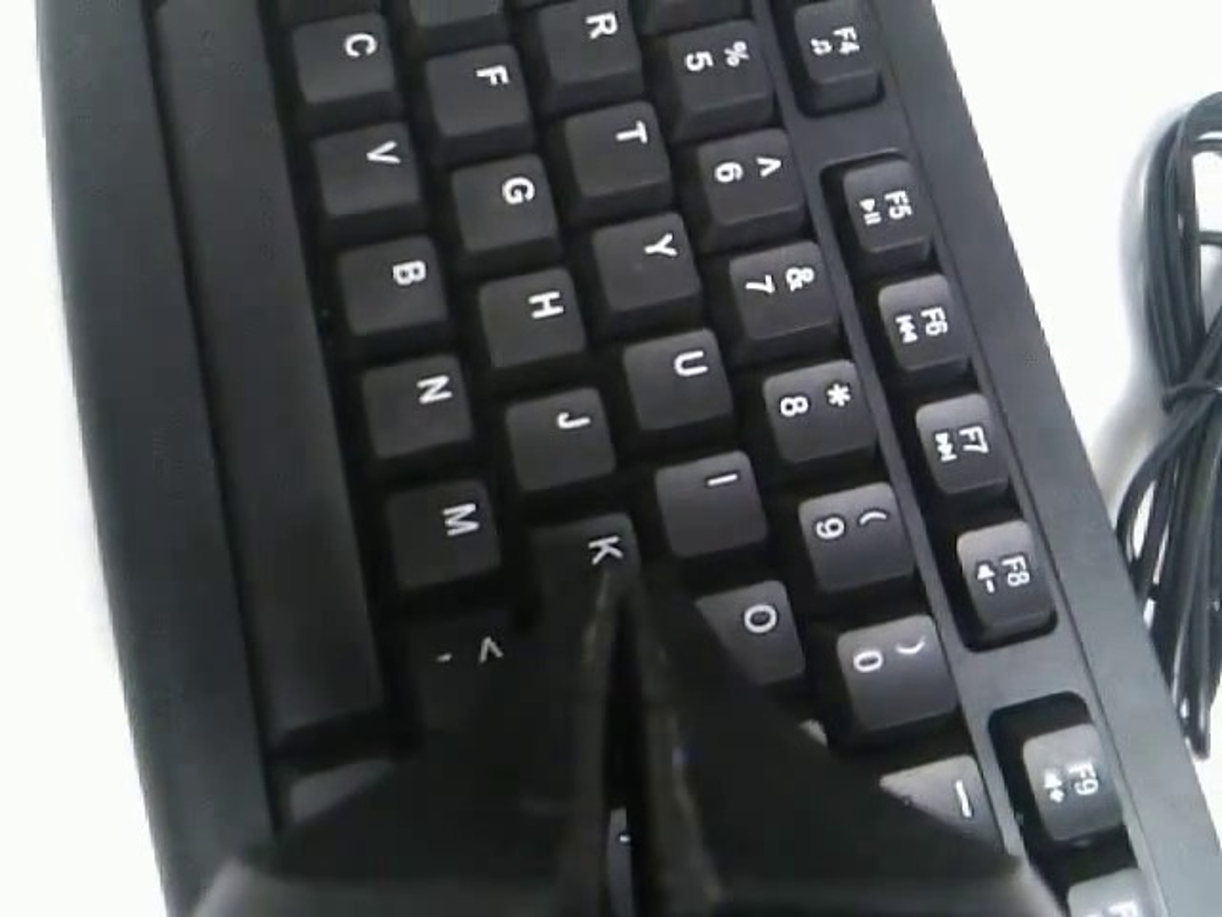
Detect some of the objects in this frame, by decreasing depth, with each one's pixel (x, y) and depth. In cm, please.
- coiled black cable: [1169, 518]; 15.2 cm
- black keyboard: [394, 319]; 13.8 cm

